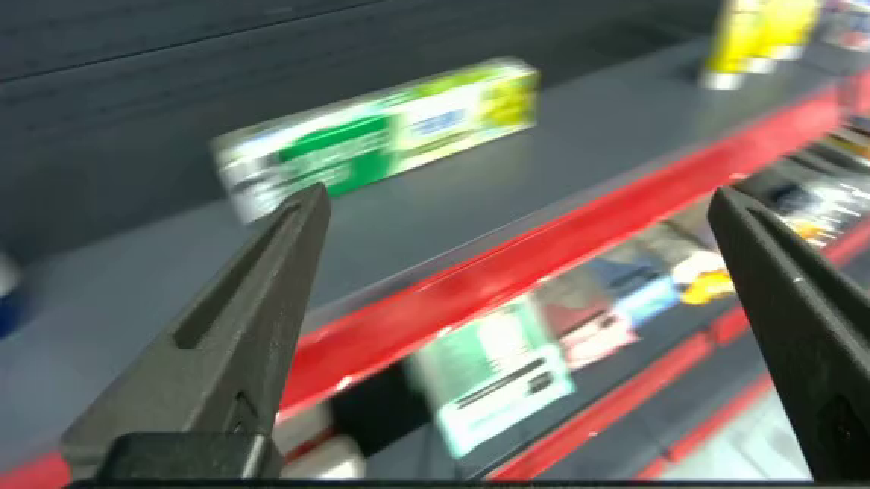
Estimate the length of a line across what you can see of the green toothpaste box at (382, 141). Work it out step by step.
Real span ≈ 6.1 cm
Opposite edges: (369, 93), (392, 174)
Apparent span = sqrt((392 - 369)^2 + (174 - 93)^2) = 84 px
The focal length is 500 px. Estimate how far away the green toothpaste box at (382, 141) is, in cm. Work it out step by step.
Depth = focal length * real span / apparent span = 500 * 6.1 / 84 = 36.3 cm
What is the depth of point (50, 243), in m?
0.35
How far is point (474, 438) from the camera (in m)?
0.63
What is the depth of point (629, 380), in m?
0.72
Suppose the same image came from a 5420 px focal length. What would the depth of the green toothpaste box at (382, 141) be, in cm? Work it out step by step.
Depth = focal length * real span / apparent span = 5420 * 6.1 / 84 = 393.6 cm
